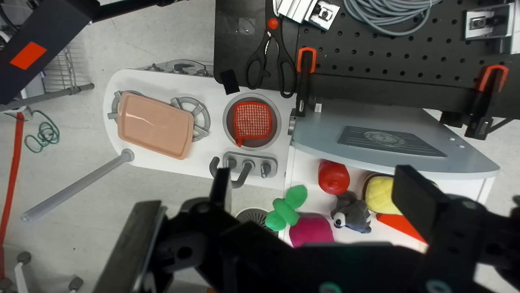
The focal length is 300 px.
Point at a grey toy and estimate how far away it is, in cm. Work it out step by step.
Location: (351, 214)
Opposite edges: (335, 208), (369, 215)
Span in pixels = √((369 − 335)² + (215 − 208)²) = 35 px
Real span ≈ 4.6 cm
Depth = focal length × real span / span in pixels = 300 × 4.6 / 35 = 39.4 cm
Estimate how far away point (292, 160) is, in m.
0.420
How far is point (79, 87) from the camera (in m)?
1.316
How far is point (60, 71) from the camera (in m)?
1.346
